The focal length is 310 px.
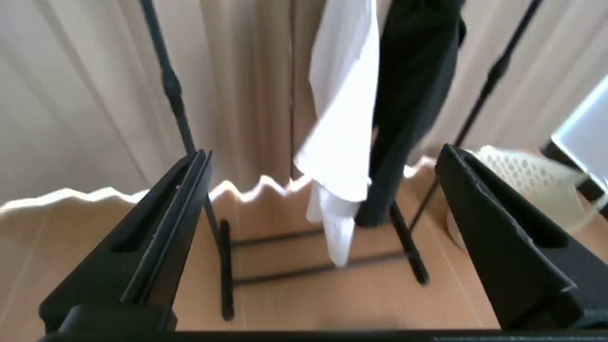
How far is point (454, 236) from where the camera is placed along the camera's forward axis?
108.5 centimetres

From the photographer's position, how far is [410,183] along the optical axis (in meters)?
1.27

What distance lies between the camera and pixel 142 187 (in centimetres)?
105.1

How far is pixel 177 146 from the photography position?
0.94 m

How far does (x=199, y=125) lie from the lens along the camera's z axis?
885 mm

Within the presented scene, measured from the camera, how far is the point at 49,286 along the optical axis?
854mm

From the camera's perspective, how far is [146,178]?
3.326ft
